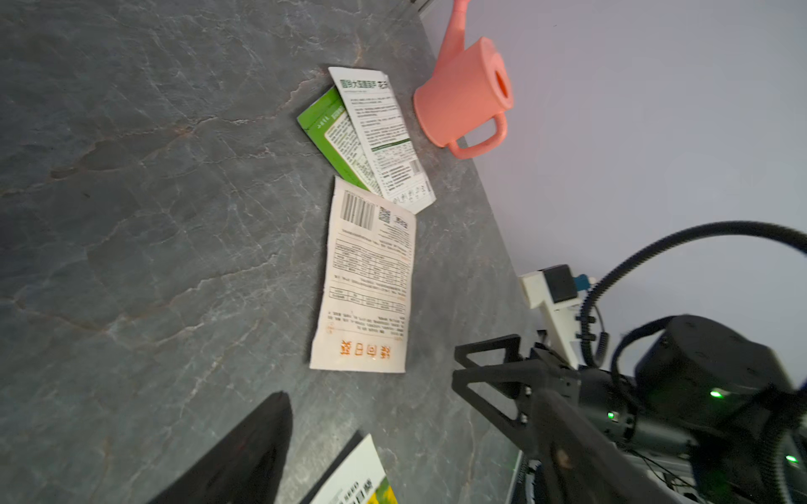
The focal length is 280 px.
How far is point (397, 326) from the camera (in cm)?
30.2
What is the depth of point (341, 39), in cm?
34.4
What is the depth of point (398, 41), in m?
0.444
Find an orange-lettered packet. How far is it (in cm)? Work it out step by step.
Position in the image: (365, 279)
Edge pixels: (356, 371), (378, 196)
Size in pixels = sqrt((378 - 356)^2 + (371 - 196)^2) = 176 px
True size: about 17.0 cm
Depth = focal length * true size / size in pixels = 280 * 17.0 / 176 = 27.0 cm
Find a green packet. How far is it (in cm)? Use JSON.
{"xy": [317, 124], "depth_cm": 27.9}
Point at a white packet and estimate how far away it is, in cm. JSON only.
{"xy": [384, 130], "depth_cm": 35.1}
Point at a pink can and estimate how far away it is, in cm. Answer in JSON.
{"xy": [463, 95], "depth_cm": 39.0}
